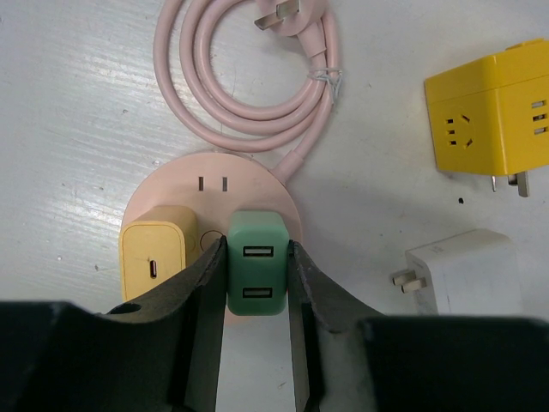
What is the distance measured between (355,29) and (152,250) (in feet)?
0.560

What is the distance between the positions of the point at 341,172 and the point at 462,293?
10.4cm

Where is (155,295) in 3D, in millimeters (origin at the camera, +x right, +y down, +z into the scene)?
(-30, 22, 85)

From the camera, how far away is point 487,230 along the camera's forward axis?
0.221m

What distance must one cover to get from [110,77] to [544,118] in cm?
22.9

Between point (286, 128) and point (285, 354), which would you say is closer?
point (286, 128)

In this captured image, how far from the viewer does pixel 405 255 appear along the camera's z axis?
228 mm

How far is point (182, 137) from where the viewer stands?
0.202 m

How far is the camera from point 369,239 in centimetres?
22.4

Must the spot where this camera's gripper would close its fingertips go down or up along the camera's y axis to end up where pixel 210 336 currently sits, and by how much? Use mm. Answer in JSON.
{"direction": "down", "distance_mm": 20}

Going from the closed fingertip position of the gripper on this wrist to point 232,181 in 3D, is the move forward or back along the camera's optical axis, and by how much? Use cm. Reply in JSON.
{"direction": "forward", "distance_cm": 3.2}

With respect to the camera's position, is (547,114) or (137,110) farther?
(137,110)

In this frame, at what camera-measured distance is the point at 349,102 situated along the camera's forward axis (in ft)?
0.679

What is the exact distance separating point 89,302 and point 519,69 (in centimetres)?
27.0

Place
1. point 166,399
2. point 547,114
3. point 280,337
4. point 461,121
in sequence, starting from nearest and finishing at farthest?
point 166,399 → point 547,114 → point 461,121 → point 280,337

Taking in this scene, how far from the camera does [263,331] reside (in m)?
0.228

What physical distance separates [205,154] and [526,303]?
9.90 inches

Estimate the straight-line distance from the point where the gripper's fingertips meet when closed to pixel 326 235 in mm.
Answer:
82

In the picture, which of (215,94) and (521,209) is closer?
(215,94)

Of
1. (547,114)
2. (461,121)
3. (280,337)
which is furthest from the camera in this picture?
(280,337)

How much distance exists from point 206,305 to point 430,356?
0.230 ft

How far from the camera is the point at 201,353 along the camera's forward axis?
0.277 ft

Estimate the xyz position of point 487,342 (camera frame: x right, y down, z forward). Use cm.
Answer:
(2.1, 1.3, 3.2)

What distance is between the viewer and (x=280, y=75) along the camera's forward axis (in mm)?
200

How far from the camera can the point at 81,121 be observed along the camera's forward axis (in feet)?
0.638

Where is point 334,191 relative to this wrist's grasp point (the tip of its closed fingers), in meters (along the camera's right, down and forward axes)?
(0.045, -0.028, 0.067)

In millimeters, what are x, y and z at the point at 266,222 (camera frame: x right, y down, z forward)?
(-3, 6, 142)
